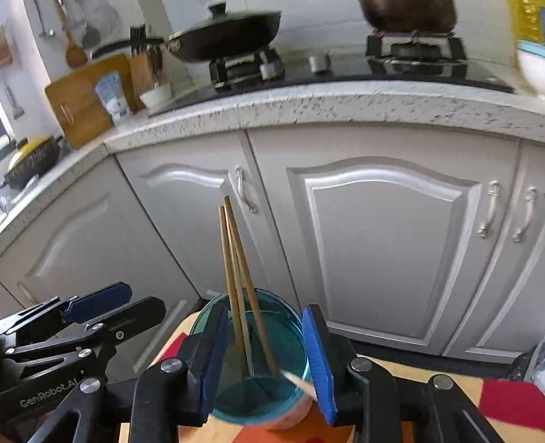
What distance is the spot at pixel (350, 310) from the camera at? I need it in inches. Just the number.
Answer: 25.6
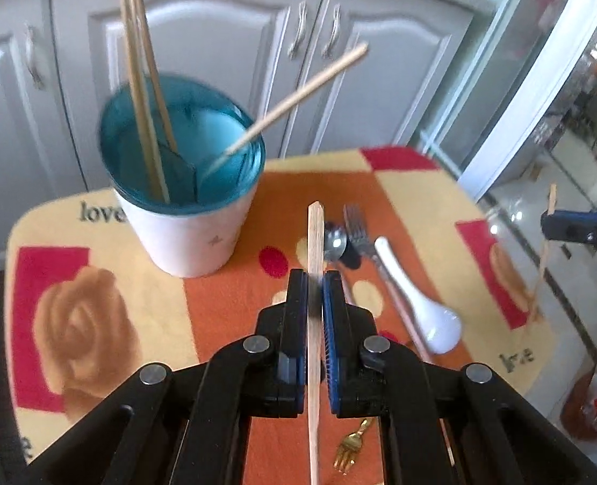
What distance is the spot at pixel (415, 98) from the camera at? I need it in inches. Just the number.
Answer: 31.2
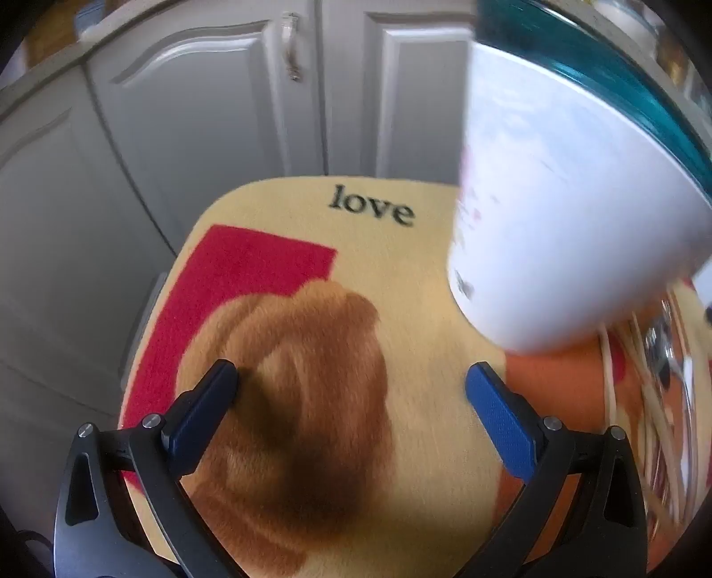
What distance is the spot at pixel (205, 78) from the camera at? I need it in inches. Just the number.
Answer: 11.0
